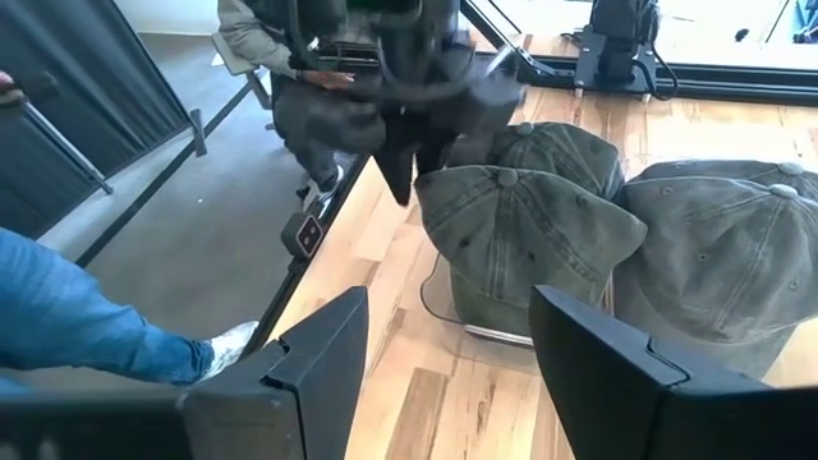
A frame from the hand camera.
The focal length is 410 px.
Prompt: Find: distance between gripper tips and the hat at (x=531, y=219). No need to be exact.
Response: Around 23 centimeters.

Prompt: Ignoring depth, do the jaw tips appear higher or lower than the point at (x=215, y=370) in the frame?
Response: Higher.

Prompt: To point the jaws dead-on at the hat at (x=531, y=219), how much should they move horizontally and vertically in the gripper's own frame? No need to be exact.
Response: 8 centimeters to the right, 5 centimeters down.

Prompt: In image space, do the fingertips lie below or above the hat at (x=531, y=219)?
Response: Below.

